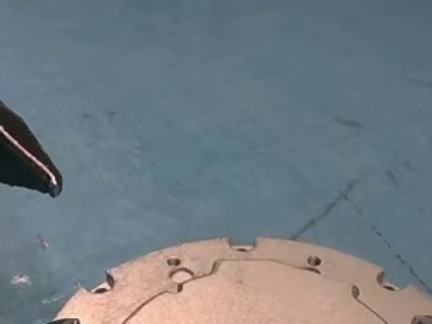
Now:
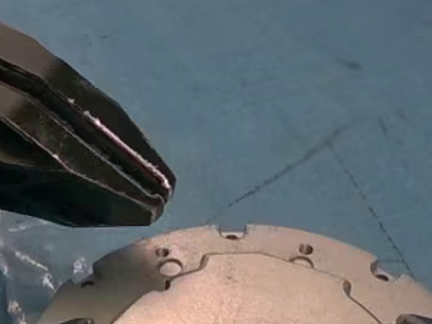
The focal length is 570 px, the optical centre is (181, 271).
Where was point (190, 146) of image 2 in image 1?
[211, 207]
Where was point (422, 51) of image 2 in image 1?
[415, 107]
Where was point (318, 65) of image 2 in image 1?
[320, 126]
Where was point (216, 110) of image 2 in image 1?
[231, 172]
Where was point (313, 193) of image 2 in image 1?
[338, 244]
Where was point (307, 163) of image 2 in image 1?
[327, 216]
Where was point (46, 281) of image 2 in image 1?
out of view
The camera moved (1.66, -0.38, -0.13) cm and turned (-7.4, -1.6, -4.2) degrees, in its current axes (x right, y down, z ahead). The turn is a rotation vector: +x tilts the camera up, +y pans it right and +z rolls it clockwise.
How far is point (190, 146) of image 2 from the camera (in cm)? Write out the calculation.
Match in image 1: (211, 207)
Lens distortion: small
Without the rotation = (211, 207) rotated by (7.4, 1.6, 4.2) degrees = (235, 134)
Disparity in x = 235 - 190 = 45 px
Pixels from centre = 235 - 181 = 54 px
Depth = (focal length * move right - pixels from centre * move ahead) / disparity = (570 * 1.66 - 54 * (-0.13)) / 45 = (946.2 - (-7.02)) / 45 = 953.22 / 45 = 21.2 cm
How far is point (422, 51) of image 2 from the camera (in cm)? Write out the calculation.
Match in image 1: (415, 107)
Lens distortion: small
Without the rotation = (415, 107) rotated by (7.4, 1.6, 4.2) degrees = (460, 41)
Disparity in x = 460 - 422 = 38 px
Pixels from centre = 460 - 181 = 279 px
Depth = (focal length * move right - pixels from centre * move ahead) / disparity = (570 * 1.66 - 279 * (-0.13)) / 38 = (946.2 - (-36.27)) / 38 = 982.47 / 38 = 25.9 cm
